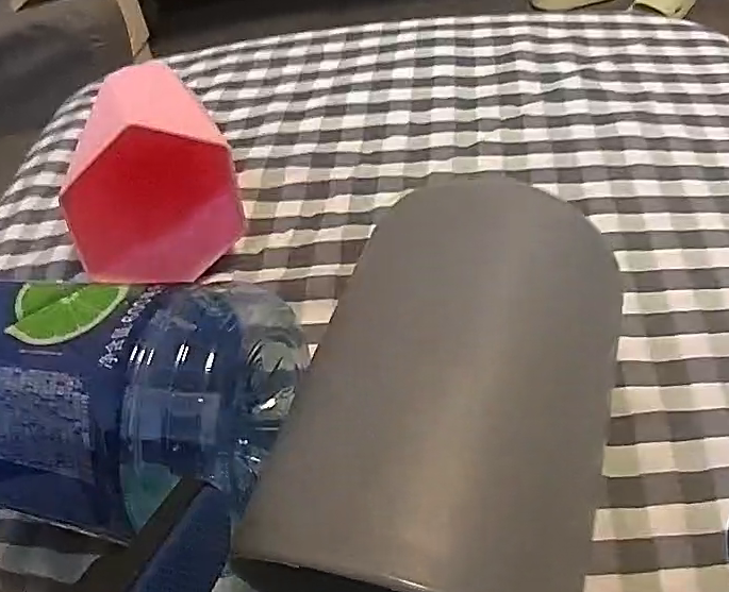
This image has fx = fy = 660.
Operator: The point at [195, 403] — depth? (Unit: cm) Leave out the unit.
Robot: 13.1
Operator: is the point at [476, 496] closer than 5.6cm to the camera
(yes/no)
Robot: No
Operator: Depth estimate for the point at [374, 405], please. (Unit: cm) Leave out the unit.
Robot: 11.6
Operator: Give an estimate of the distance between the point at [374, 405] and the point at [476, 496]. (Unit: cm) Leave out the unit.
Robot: 2.5
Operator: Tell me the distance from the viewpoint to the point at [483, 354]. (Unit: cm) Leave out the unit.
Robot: 11.9
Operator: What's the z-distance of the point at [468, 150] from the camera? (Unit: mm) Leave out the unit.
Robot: 262
